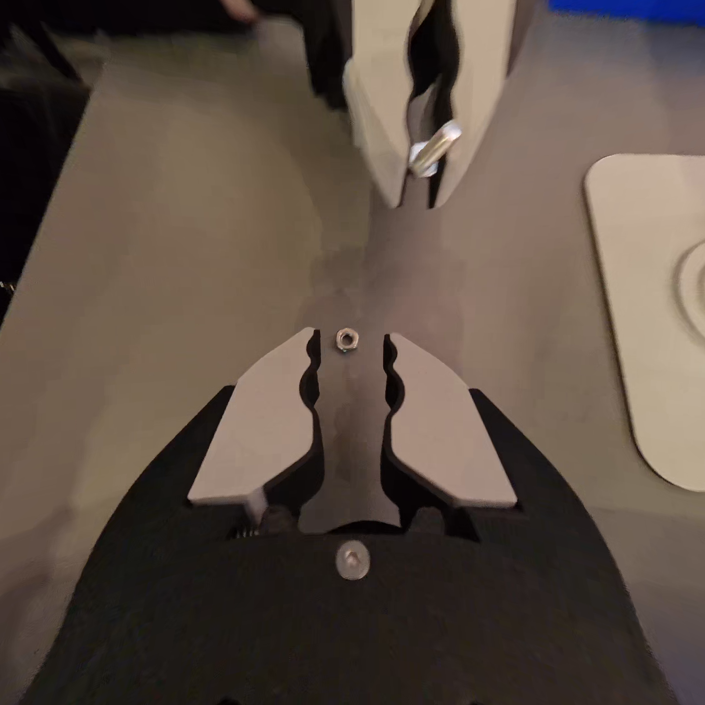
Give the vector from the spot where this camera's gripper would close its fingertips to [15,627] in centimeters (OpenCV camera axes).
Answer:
(-17.1, 14.7, 0.4)

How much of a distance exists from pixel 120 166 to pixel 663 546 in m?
0.417

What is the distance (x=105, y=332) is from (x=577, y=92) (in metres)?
0.388

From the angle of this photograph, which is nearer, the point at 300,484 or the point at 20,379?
the point at 300,484

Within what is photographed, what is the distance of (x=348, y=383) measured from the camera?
180 mm

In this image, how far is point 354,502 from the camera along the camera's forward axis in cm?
16.5

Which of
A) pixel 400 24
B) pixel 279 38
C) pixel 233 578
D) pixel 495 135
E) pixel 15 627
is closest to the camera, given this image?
pixel 233 578

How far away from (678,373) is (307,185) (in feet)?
0.879

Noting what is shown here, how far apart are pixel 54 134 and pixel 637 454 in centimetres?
55.2

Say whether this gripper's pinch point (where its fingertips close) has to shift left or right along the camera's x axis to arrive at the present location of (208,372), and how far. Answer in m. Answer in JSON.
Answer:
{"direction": "left", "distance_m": 0.089}

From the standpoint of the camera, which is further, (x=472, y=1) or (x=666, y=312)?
(x=666, y=312)

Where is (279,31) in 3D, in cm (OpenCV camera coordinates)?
(-6.1, -26.7, 24.6)

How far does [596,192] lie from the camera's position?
0.687 ft

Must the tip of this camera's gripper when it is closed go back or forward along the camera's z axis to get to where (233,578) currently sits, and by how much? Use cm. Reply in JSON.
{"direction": "back", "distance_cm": 9.7}

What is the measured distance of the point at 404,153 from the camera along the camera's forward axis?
0.418 ft

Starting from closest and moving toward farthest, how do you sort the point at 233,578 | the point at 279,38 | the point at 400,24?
the point at 233,578 → the point at 400,24 → the point at 279,38

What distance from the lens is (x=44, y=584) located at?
15.4 centimetres

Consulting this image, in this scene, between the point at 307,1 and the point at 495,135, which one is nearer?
the point at 307,1

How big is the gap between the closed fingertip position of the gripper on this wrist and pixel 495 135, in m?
0.205

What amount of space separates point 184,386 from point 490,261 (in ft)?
0.695

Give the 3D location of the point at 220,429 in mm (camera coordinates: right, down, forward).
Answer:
(-35, 20, 79)

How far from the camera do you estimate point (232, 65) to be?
0.236 m

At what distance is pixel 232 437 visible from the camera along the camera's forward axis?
0.252 feet

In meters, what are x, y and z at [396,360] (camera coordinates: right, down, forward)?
(0.016, 0.003, 0.107)

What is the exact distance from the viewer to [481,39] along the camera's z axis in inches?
4.78

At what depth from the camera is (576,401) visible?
0.179 m

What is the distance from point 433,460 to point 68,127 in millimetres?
470
